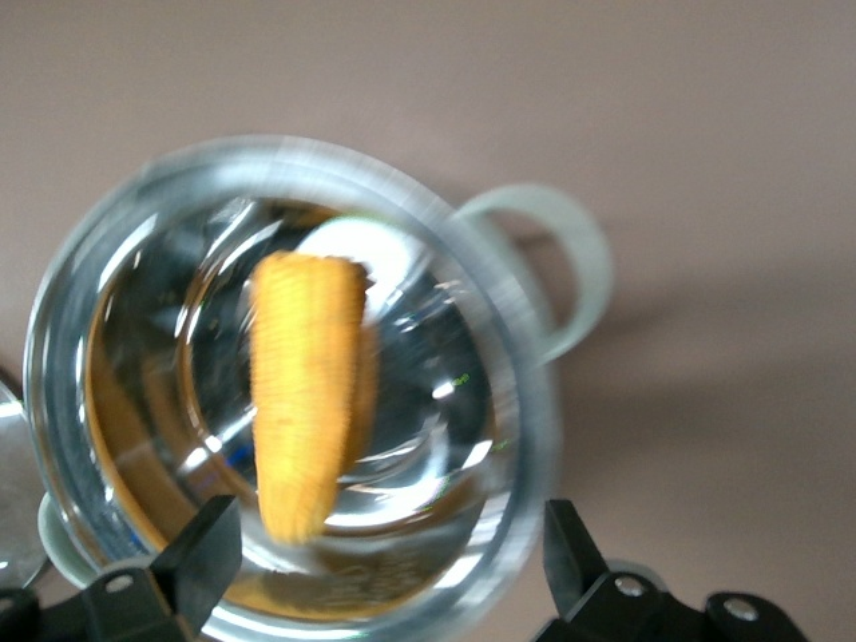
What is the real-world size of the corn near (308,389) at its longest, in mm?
139 mm
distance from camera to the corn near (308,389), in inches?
9.4 in
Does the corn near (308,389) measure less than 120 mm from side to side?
yes
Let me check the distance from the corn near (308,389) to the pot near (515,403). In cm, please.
9.4 cm
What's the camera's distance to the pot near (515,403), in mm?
214 mm
